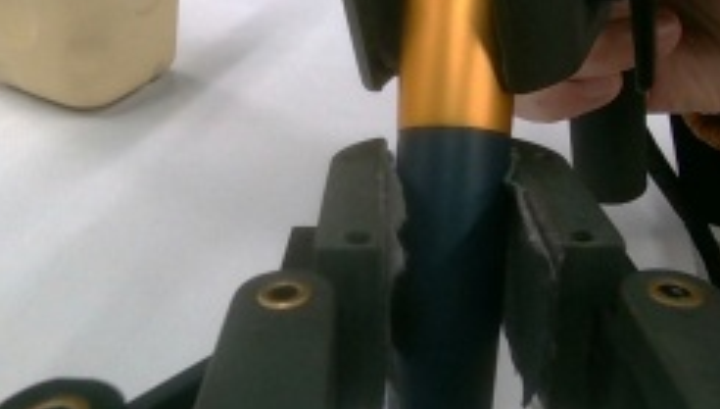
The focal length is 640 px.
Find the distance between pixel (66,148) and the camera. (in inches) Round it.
The camera is 12 inches from pixel (66,148).

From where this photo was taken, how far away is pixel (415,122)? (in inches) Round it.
Maybe 3 inches.

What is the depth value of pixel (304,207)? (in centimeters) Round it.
29 centimeters.

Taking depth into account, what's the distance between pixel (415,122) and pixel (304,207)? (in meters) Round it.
Straight line: 0.21 meters.

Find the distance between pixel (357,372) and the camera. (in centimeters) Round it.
It's about 7 centimeters away.

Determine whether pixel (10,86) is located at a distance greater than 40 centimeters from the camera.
no

